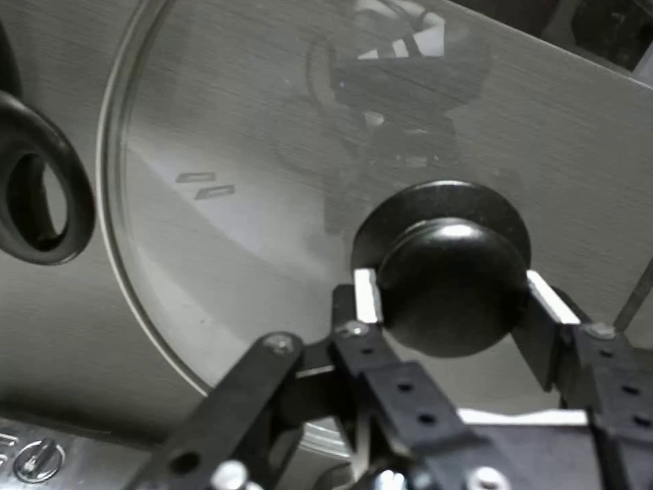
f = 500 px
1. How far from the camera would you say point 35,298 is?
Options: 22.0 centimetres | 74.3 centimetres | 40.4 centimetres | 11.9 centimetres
40.4 centimetres
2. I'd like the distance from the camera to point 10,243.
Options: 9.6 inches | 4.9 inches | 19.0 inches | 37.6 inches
9.6 inches
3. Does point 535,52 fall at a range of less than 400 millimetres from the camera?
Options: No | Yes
Yes
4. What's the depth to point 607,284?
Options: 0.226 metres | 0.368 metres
0.368 metres
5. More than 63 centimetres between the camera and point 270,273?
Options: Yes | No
No
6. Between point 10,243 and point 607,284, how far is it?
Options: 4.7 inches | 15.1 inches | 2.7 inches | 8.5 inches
15.1 inches
